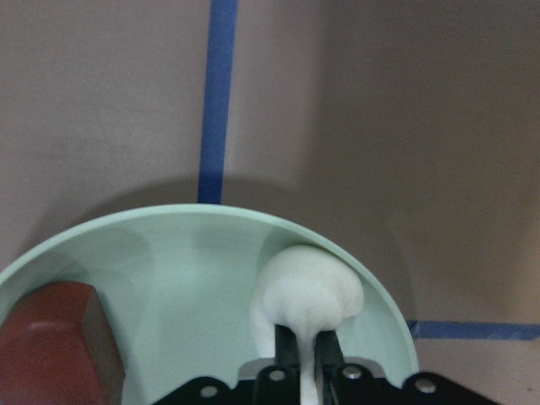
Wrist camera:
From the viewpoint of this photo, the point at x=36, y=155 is 0.158 meters away.
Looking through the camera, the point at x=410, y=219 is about 0.185 meters away.
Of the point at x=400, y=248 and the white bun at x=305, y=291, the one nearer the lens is the white bun at x=305, y=291.
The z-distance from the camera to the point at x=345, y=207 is 0.179 meters.
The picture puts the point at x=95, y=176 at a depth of 0.162 meters.
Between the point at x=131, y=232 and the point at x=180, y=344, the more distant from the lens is the point at x=180, y=344.
